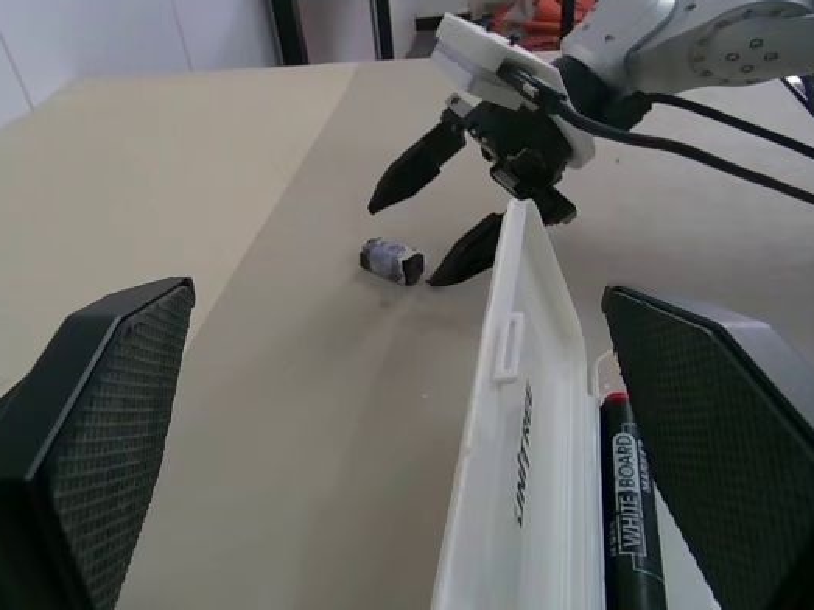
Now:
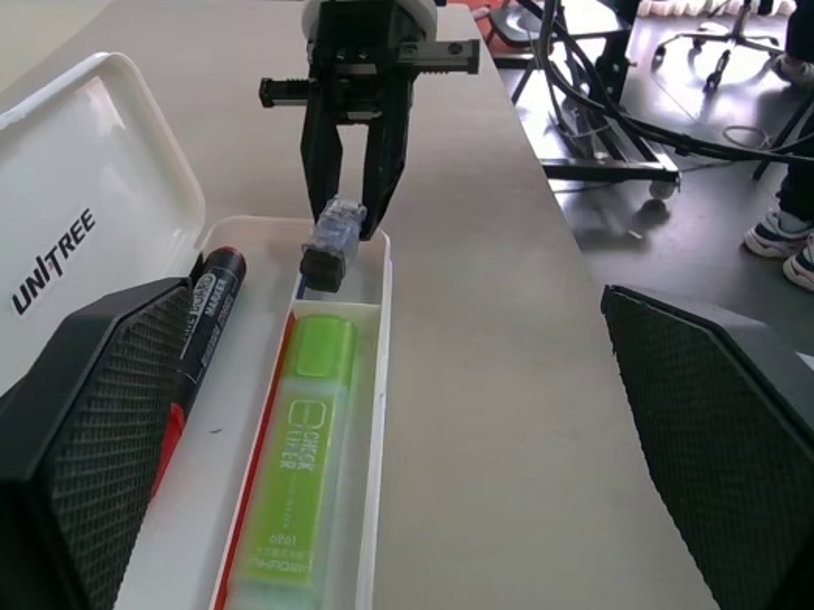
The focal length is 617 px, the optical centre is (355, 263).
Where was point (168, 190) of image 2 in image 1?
[554, 327]
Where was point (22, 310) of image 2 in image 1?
[524, 530]
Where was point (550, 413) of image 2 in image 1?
out of view
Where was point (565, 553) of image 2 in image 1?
out of view
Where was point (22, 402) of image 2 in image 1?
on the gripper
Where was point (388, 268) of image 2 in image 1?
out of view
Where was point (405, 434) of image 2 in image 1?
out of view
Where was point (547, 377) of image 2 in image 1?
out of view
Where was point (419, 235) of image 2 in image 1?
out of view
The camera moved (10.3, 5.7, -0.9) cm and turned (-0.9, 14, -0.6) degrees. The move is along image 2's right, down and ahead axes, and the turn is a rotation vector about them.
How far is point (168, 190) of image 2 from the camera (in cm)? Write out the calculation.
Same point in image 1: (554, 327)
Lens distortion: small
Without the rotation = (554, 327) rotated by (0.9, -14, 0.6) degrees = (396, 316)
Disparity in x = 396 − 168 = 228 px
Pixels from centre = 396 − 355 = 41 px
Depth = (focal length × move right − pixels from centre × move ahead) / disparity = (617 × 10.3 − 41 × (-0.9)) / 228 = (6355.1 − (-36.9)) / 228 = 6392 / 228 = 28.0 cm
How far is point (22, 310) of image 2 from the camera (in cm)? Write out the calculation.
Same point in image 1: (524, 530)
Lens distortion: small
Without the rotation = (524, 530) rotated by (0.9, -14, 0.6) degrees = (366, 510)
Disparity in x = 366 − 22 = 344 px
Pixels from centre = 366 − 355 = 11 px
Depth = (focal length × move right − pixels from centre × move ahead) / disparity = (617 × 10.3 − 11 × (-0.9)) / 344 = (6355.1 − (-9.9)) / 344 = 6365 / 344 = 18.5 cm
